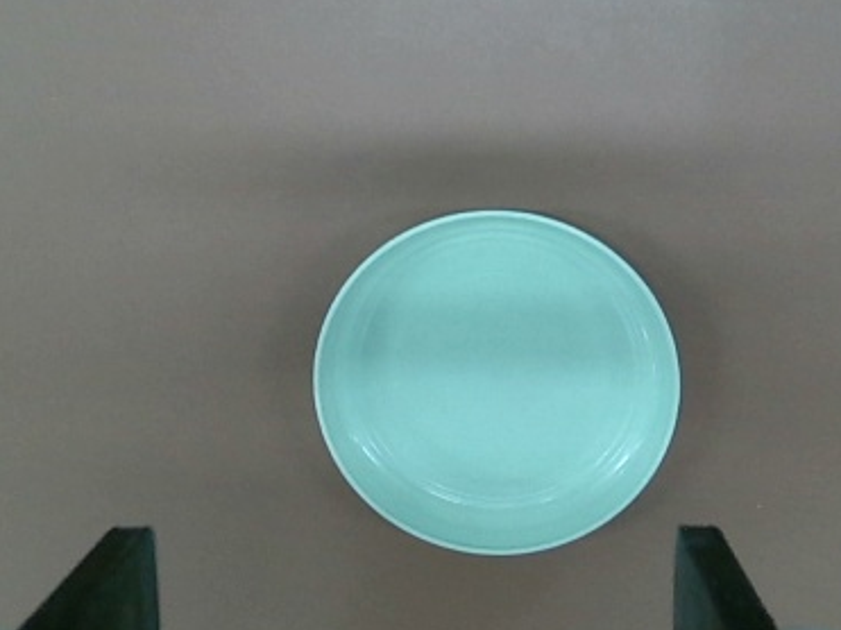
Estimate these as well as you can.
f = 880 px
Query: Is 70 cm more than the distance from the fingertips to the green plate at (499, 361)? (yes/no)
Result: Yes.
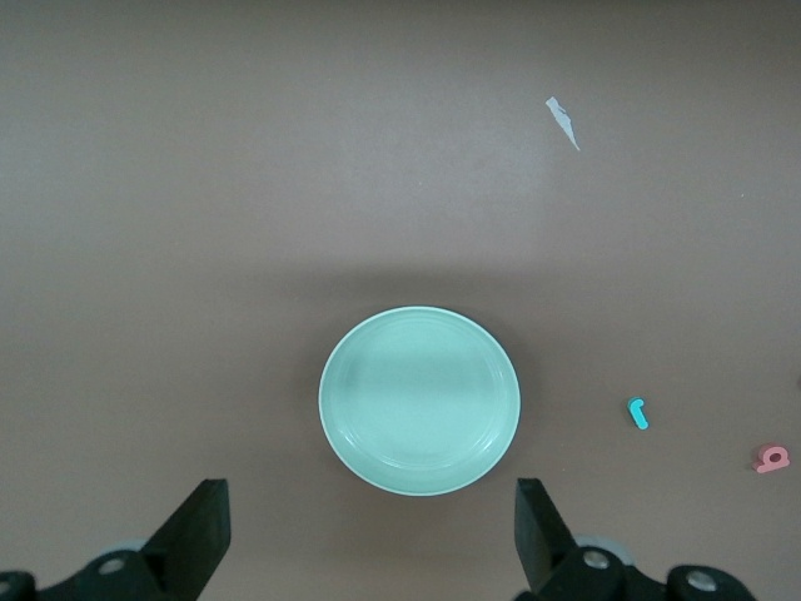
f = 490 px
Query: Is 25 cm more than the distance from the fingertips to the green plate at (421, 391)? (yes/no)
Result: No.
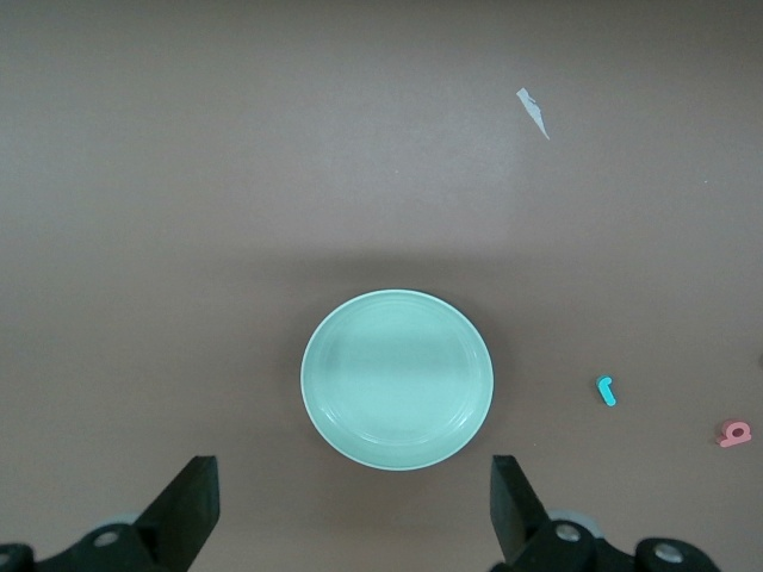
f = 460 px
Query: Is 78 cm more than the distance from the fingertips to the green plate at (398, 368)? (yes/no)
Result: Yes.
